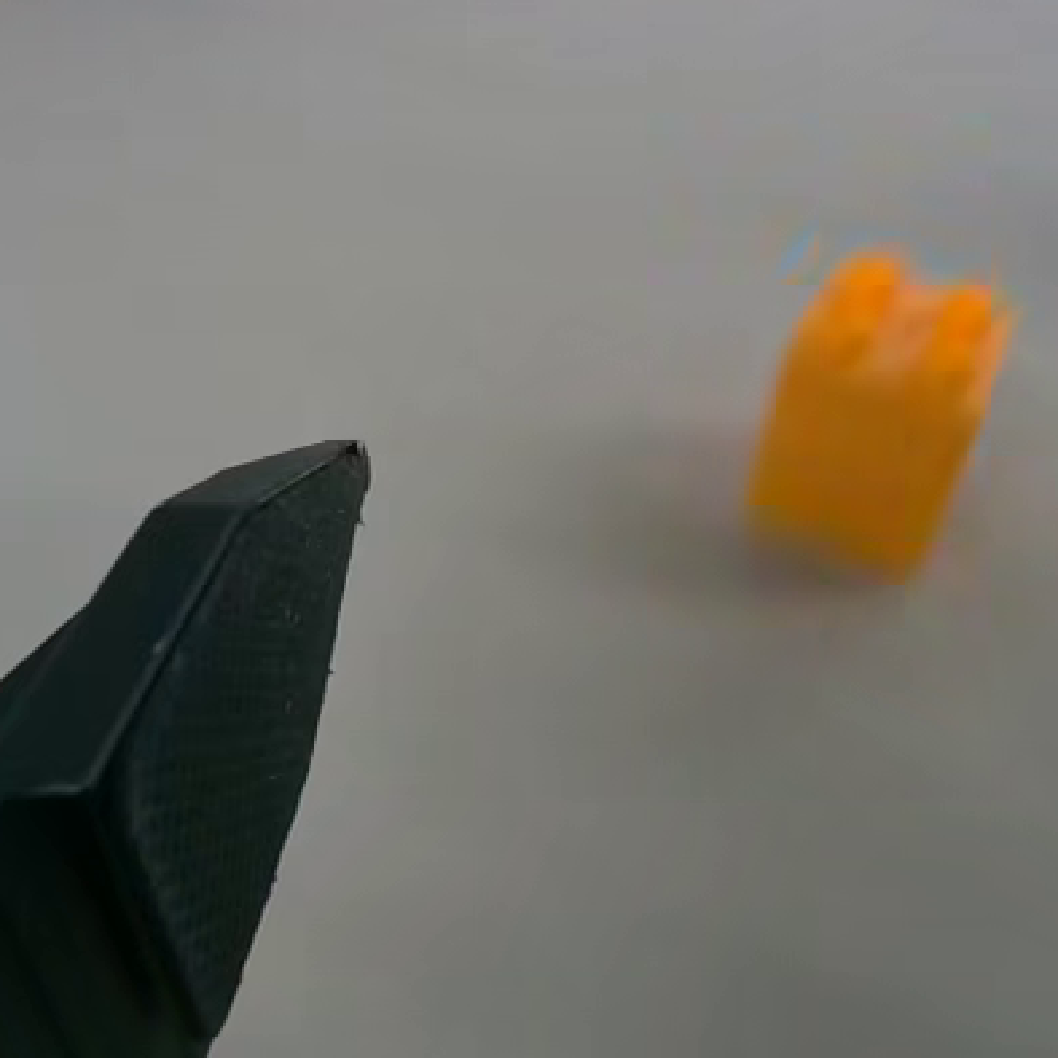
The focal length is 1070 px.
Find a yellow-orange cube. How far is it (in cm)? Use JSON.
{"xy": [895, 358], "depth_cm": 15.8}
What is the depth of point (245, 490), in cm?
8.0
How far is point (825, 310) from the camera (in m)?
0.167
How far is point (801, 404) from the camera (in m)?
0.162
